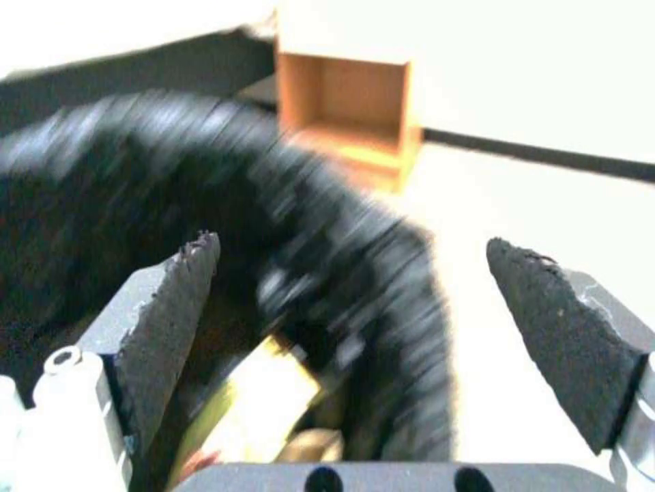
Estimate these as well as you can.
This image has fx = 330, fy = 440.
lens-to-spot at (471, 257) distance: 30 inches
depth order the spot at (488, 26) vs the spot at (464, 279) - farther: the spot at (488, 26)
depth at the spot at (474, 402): 20 inches
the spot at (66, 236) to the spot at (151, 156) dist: 2 inches
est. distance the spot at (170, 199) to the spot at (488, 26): 46 inches
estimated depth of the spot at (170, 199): 8 inches
